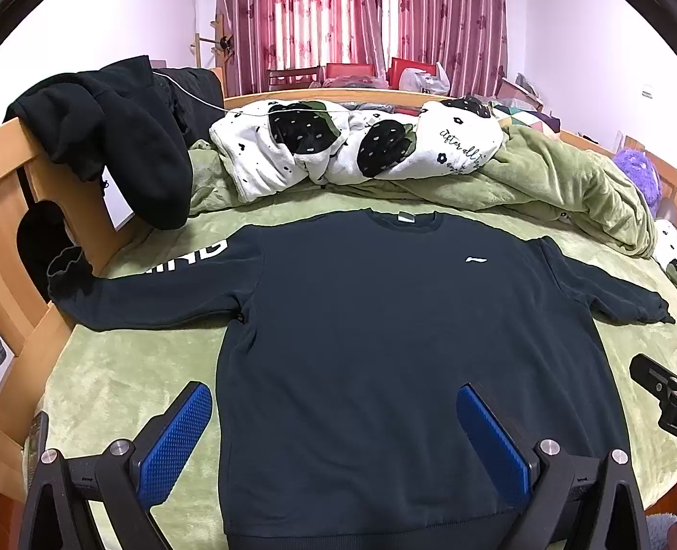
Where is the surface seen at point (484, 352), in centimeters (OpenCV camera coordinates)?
(18.9, 9.6, 33.8)

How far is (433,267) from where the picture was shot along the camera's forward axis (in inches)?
18.99

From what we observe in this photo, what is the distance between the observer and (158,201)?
41.6 centimetres

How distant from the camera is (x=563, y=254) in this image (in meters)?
0.552

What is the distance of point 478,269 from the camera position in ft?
1.587

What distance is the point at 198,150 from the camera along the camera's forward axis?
2.029 ft

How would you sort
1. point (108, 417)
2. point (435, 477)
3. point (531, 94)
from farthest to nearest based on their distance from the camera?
point (531, 94) → point (108, 417) → point (435, 477)

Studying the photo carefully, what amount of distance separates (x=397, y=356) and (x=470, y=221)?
1.379 ft

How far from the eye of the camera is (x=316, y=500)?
19.7cm

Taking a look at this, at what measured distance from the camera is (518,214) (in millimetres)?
701

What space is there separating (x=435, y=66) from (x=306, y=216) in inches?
70.95

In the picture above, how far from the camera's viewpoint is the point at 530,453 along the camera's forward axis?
0.186ft

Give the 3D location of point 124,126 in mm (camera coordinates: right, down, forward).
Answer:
(-346, -254, 342)

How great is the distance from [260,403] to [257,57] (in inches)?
97.08

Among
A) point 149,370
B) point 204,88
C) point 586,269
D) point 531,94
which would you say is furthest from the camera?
point 531,94

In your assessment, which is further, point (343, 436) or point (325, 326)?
point (325, 326)

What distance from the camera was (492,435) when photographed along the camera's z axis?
0.072m

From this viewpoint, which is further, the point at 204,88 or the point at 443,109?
the point at 204,88

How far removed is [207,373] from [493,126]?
33.81 inches

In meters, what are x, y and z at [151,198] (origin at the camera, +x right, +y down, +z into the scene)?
(-0.307, -0.134, 0.406)

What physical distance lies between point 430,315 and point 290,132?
49.2cm

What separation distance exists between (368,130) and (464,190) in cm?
27.4

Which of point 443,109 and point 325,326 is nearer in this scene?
point 325,326
